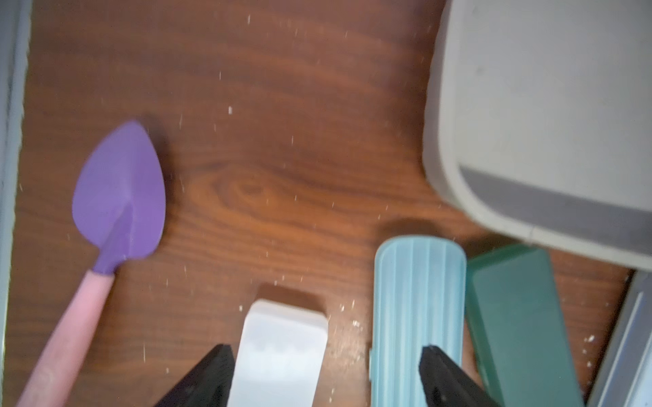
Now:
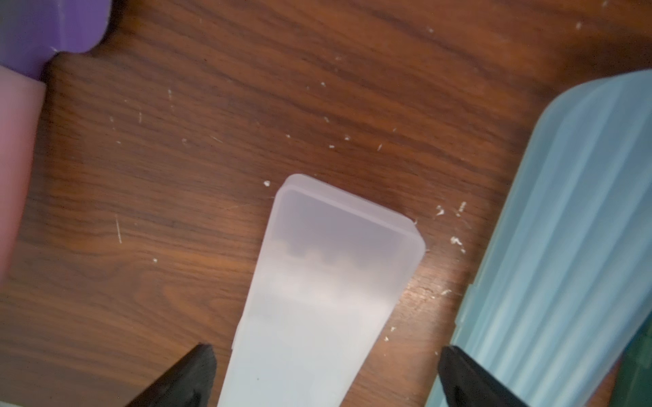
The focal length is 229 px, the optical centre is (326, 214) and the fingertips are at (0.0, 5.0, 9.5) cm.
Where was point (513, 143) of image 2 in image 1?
[368, 267]
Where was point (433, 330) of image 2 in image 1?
[359, 386]
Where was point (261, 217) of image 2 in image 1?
[238, 329]
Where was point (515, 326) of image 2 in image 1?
[397, 382]
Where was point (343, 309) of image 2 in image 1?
[290, 381]
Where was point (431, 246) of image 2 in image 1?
[343, 328]
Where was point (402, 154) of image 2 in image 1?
[314, 281]
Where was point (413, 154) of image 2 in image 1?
[319, 280]
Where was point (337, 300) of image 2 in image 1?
[286, 377]
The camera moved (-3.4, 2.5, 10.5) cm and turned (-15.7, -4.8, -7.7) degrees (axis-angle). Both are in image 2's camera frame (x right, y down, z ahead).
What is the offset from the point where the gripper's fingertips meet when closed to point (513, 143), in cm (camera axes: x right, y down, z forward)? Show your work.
In image 1: (368, 267)
Lens distortion: small
Corrected for the turn = (368, 267) rotated by (15.7, 4.8, 7.7) degrees = (383, 210)
Disparity in x = 383 − 513 = -130 px
Pixels from centre = 383 − 326 = 57 px
Depth = (focal length × move right − pixels from centre × move ahead) / disparity = (229 × (-3.4) − 57 × 10.5) / (-130) = (-778.6 − 598.5) / (-130) = -1377.1 / (-130) = 10.6 cm
Right of the camera ≈ 8.7 cm
Down from the camera ≈ -3.1 cm
From the fingertips = (right, down, depth) − fingertips = (8.7, -3.1, 10.6) − (0.0, 5.0, 9.5) = (8.7, -8.1, 1.1) cm
If I closed now, would that point be between the fingertips? no
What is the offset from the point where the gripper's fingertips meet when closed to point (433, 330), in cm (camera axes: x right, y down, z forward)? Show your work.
In image 1: (359, 386)
Lens distortion: small
Corrected for the turn = (359, 386) rotated by (15.7, 4.8, 7.7) degrees = (356, 308)
Disparity in x = 356 − 433 = -77 px
Pixels from centre = 356 − 326 = 30 px
Depth = (focal length × move right − pixels from centre × move ahead) / disparity = (229 × (-3.4) − 30 × 10.5) / (-77) = (-778.6 − 315) / (-77) = -1093.6 / (-77) = 14.2 cm
Right of the camera ≈ 6.7 cm
Down from the camera ≈ 6.7 cm
From the fingertips = (right, down, depth) − fingertips = (6.7, 6.7, 14.2) − (0.0, 5.0, 9.5) = (6.7, 1.7, 4.7) cm
If I closed now, would that point be between the fingertips? no
